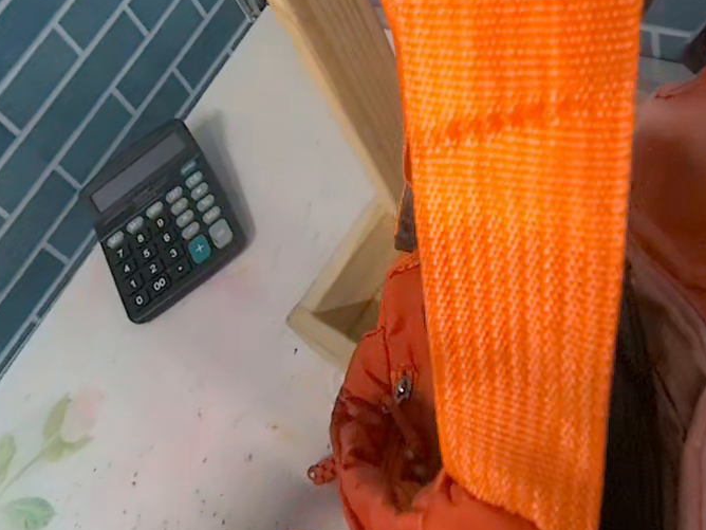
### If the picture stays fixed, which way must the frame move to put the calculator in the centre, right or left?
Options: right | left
left

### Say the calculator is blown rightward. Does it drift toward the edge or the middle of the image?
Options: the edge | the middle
the middle

